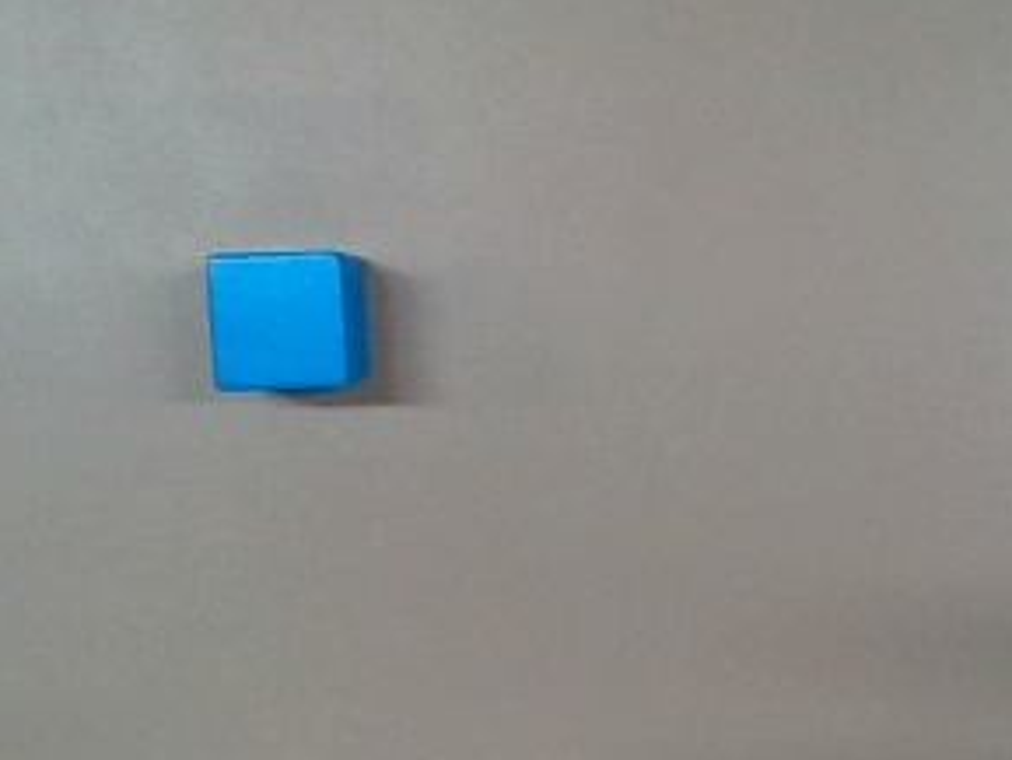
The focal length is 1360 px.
Prompt: Exceeds 100 mm in width: the blue block seen at (285, 313)?
Response: no

Prompt: For this image, determine the depth of the blue block seen at (285, 313). Report lengths in mm.
Response: 488 mm

